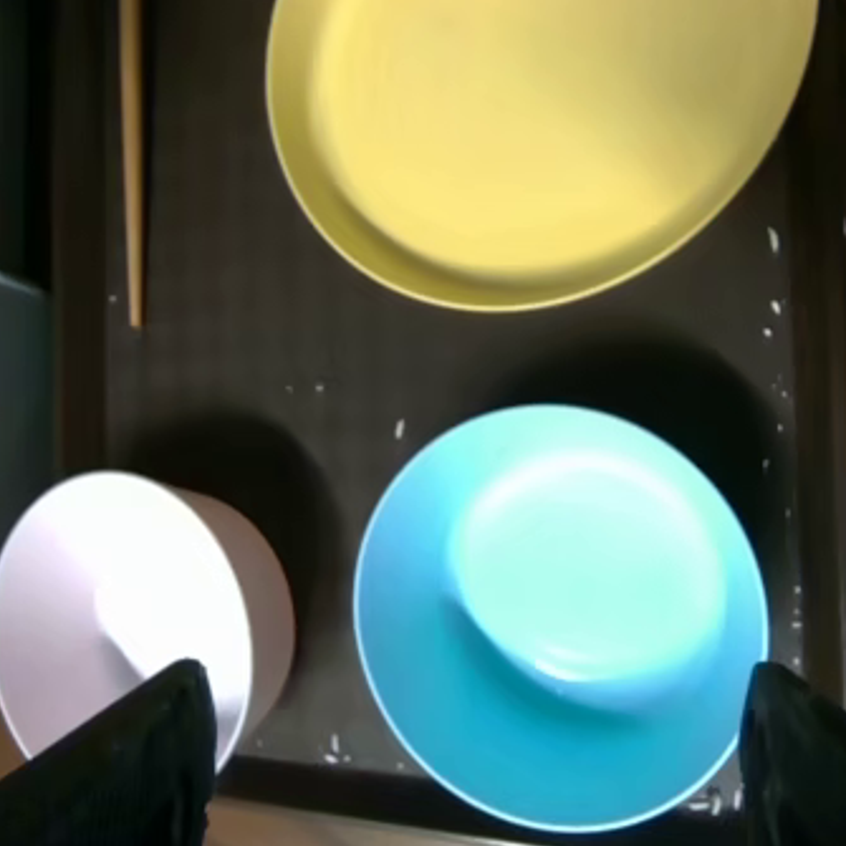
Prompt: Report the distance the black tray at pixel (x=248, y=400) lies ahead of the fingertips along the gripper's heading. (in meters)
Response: 0.225 meters

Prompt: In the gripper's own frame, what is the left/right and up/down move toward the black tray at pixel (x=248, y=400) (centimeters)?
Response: 8.7 centimeters to the left / 5.1 centimeters down

